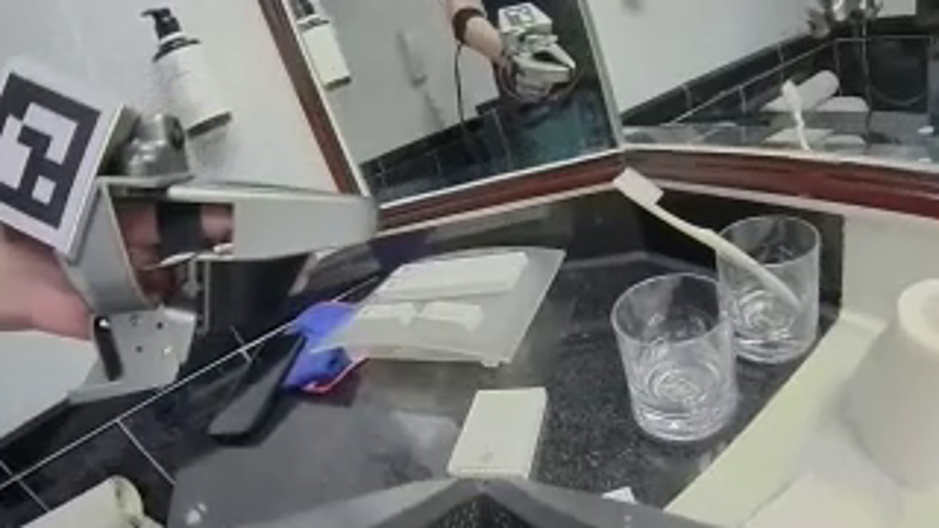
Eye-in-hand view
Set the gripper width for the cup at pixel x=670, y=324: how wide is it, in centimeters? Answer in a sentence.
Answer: The span of the cup at pixel x=670, y=324 from edge to edge is 6.8 centimeters.
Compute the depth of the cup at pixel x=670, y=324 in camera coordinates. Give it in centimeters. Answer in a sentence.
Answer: The z-distance from the camera to the cup at pixel x=670, y=324 is 30.5 centimeters.
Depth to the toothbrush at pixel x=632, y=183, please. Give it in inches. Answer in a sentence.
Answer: Relative to the camera, the toothbrush at pixel x=632, y=183 sits at a depth of 11.9 inches.
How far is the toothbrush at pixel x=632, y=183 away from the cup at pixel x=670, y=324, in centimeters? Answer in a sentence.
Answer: Between the toothbrush at pixel x=632, y=183 and the cup at pixel x=670, y=324, the distance is 10.5 centimeters.
